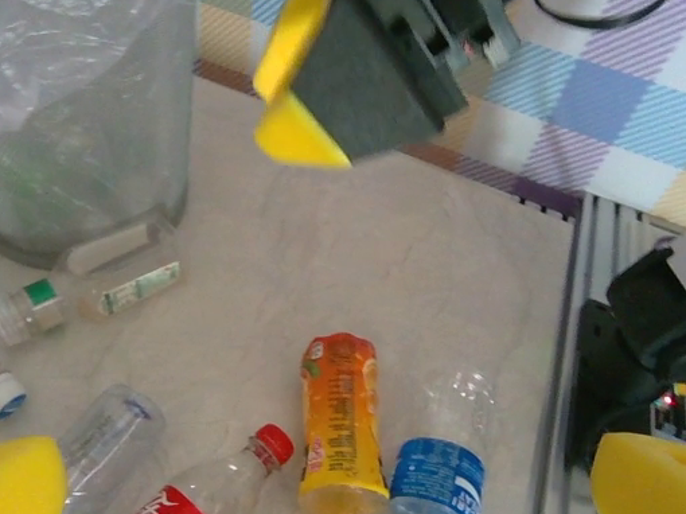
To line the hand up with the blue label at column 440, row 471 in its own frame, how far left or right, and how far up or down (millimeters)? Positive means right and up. (79, -211)
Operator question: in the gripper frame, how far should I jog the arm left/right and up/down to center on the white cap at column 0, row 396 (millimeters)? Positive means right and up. (-236, -182)
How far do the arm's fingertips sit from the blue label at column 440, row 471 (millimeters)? 296
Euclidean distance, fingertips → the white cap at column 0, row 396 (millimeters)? 378
